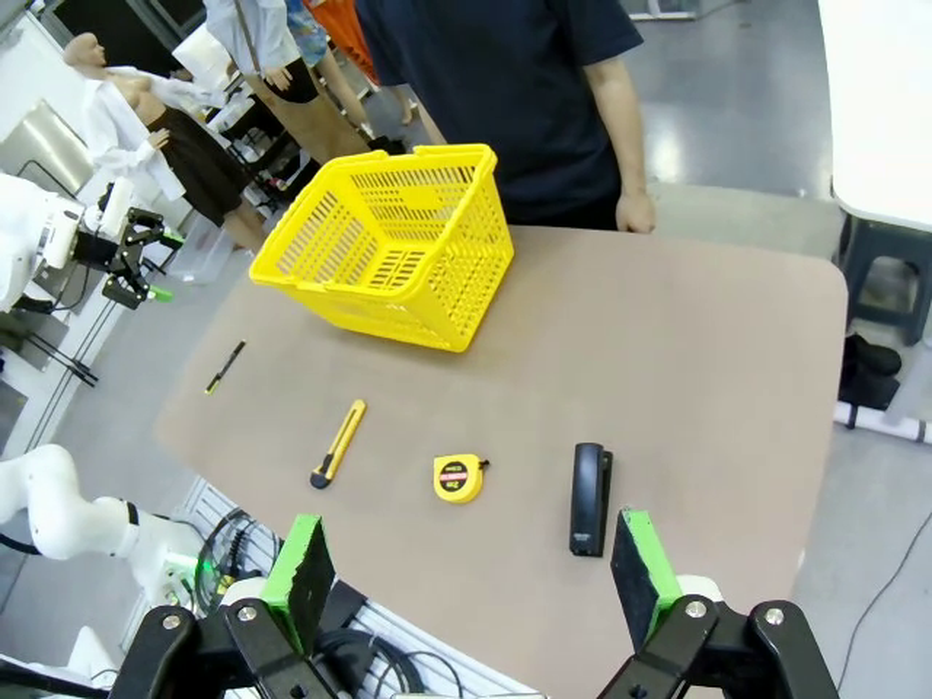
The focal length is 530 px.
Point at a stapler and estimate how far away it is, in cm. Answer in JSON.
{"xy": [590, 500], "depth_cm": 51.4}
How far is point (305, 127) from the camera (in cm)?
197.5
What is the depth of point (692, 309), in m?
0.621
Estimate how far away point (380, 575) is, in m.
0.622
